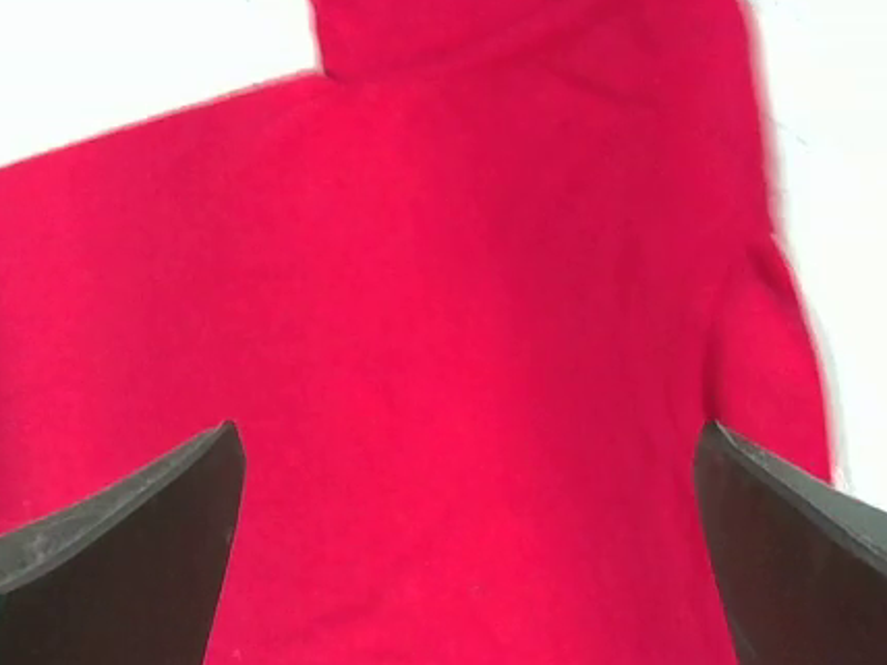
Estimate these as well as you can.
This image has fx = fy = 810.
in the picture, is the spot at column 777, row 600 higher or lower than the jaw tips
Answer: Lower.
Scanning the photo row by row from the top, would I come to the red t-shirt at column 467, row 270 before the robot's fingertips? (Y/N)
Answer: Y.
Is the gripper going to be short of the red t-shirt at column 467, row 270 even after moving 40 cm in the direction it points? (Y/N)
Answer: N.
